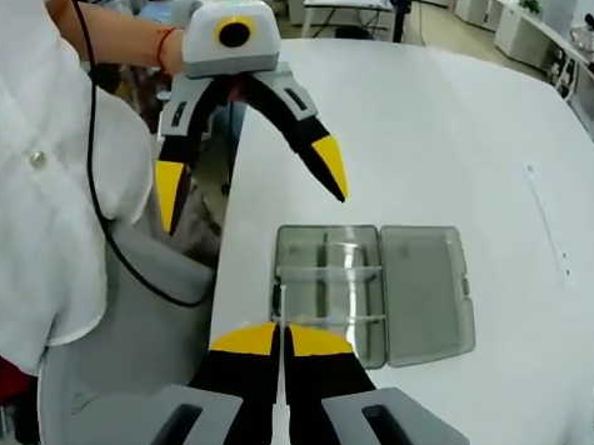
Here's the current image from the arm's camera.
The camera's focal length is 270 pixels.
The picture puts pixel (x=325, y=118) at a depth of 449 mm.
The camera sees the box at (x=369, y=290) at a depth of 301 mm.
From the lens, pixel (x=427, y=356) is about 234 mm away.
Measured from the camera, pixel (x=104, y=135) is 182 mm away.
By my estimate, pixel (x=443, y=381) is 242 mm from the camera.
